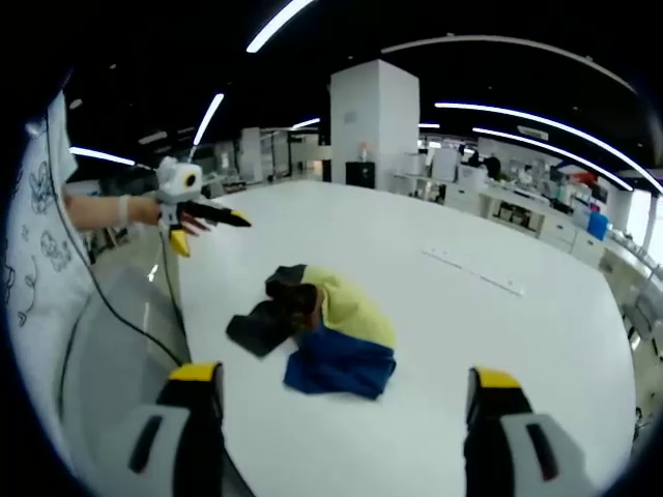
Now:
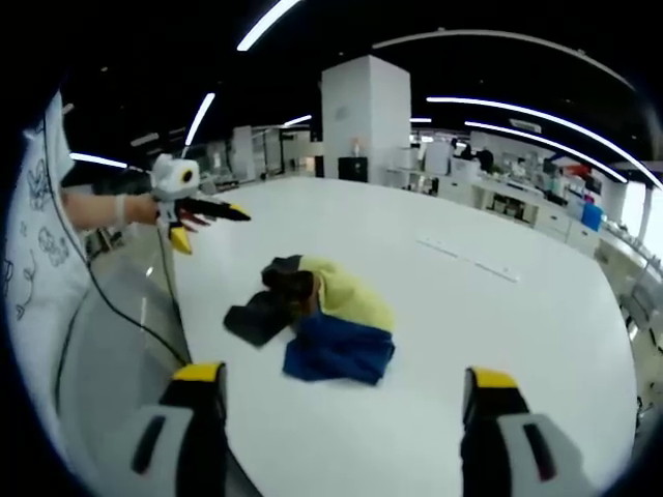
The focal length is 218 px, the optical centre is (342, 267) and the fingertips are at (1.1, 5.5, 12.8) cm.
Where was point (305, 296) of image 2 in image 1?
[308, 310]
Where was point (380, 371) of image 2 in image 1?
[380, 386]
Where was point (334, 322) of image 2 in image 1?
[337, 337]
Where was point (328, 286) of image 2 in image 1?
[332, 300]
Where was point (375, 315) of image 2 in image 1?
[377, 331]
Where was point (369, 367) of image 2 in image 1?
[369, 382]
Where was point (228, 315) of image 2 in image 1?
[231, 324]
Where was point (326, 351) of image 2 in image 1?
[328, 366]
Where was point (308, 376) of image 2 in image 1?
[309, 389]
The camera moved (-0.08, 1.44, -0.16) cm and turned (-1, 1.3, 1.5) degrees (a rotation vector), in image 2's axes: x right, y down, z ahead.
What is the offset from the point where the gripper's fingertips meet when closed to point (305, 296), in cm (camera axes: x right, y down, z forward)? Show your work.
In image 1: (308, 310)
Lens distortion: small
Without the rotation = (308, 310) rotated by (1, -1.3, -1.5) degrees = (304, 307)
Parallax in y = 307 - 296 = 11 px
Pixels from centre = 307 - 267 = 40 px
Depth = (focal length · move down - pixels from centre · move ahead) / parallax = (218 · 1.44 - 40 · (-0.16)) / 11 = (313.92 - (-6.4)) / 11 = 320.32 / 11 = 29.1 cm
Right of the camera ≈ -5.1 cm
Down from the camera ≈ 4.0 cm
From the fingertips = (right, down, depth) - fingertips = (-5.1, 4.0, 29.1) - (1.1, 5.5, 12.8) = (-6.2, -1.5, 16.3) cm
If I closed now, would that point be between the fingertips? no
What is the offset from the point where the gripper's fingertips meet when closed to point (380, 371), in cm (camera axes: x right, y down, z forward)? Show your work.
In image 1: (380, 386)
Lens distortion: too large to triangulate
Depth ≈ 22.2 cm
Right of the camera ≈ 4.3 cm
Down from the camera ≈ 11.7 cm
From the fingertips = (right, down, depth) - fingertips = (4.3, 11.7, 22.2) - (1.1, 5.5, 12.8) = (3.2, 6.2, 9.4) cm
If I closed now, would that point be between the fingertips? no
